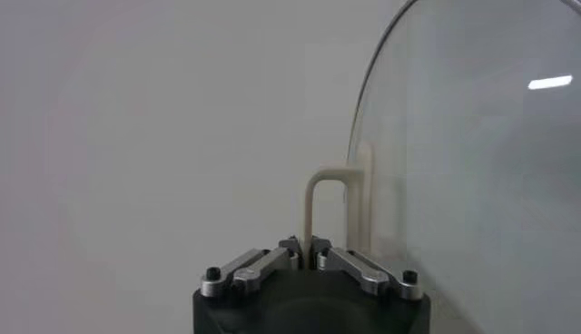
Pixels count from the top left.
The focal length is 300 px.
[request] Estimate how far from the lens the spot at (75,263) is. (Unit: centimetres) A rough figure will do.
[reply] Close to 59 centimetres.
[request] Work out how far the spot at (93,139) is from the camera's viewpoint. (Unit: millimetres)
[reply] Depth: 587 millimetres.
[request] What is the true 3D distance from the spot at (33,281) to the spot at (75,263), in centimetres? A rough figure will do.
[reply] About 9 centimetres apart.
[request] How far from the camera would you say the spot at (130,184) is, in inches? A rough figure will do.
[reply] 23 inches from the camera.
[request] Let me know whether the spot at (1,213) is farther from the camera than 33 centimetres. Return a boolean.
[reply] true
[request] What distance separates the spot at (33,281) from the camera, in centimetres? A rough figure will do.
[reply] Roughly 59 centimetres.
